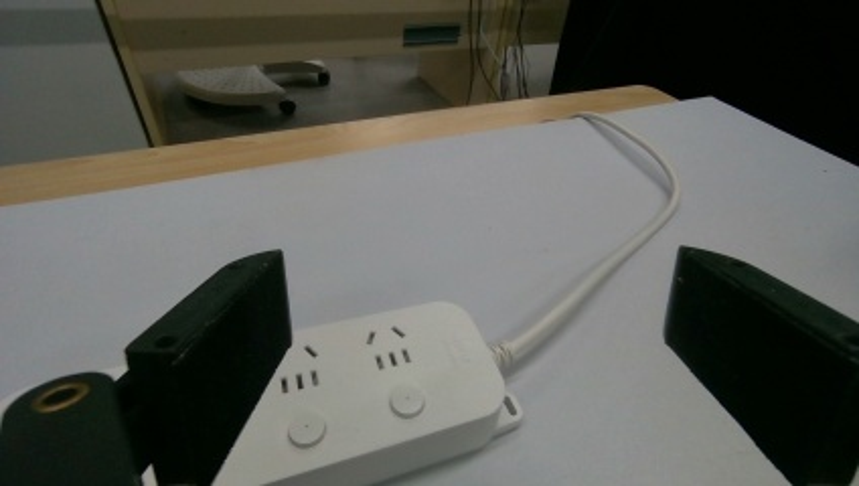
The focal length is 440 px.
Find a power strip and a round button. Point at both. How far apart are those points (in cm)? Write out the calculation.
Power strip: pixel (385, 399), depth ≈ 18.8 cm
Round button: pixel (304, 430), depth ≈ 17.3 cm
Gap across the image ≈ 3.1 cm
Depth gap = 18.8 - 17.3 = 1.5 cm
Straight-line distance = √(gap across the image² + depth gap²) = √(3.1² + 1.5²) = 3.4 cm
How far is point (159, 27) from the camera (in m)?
1.117
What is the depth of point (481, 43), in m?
1.506
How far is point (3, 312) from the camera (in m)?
0.238
